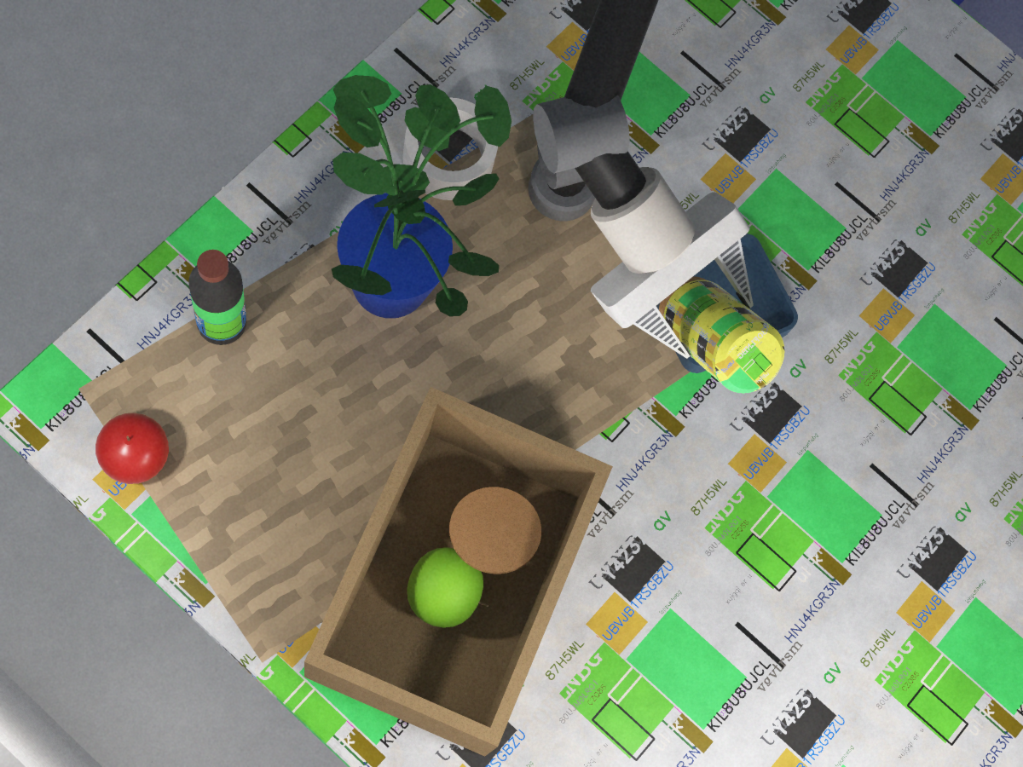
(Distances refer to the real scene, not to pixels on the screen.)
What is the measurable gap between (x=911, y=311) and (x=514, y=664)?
63.6cm

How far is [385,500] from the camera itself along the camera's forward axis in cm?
157.8

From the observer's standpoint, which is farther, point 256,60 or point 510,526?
point 256,60

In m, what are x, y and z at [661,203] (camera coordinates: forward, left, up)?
(1.362, -0.127, 0.153)

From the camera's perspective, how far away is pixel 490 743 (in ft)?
4.990

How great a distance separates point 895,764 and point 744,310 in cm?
56.6

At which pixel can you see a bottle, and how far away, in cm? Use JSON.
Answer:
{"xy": [217, 298], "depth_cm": 160.8}

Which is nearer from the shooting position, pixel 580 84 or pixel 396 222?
pixel 580 84

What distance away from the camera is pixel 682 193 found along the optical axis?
185.0 cm

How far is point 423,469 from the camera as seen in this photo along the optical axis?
1713 millimetres

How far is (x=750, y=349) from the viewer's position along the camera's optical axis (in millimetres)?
1398

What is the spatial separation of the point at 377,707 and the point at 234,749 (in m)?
0.838

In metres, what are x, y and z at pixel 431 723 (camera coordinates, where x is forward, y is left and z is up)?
(1.565, 0.078, -0.331)

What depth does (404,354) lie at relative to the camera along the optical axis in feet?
5.746

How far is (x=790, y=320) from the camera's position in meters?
1.803

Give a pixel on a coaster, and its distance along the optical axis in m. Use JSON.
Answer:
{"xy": [495, 530], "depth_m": 1.631}

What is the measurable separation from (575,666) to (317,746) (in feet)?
2.782

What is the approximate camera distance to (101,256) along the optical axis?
8.490ft

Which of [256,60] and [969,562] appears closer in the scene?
[969,562]
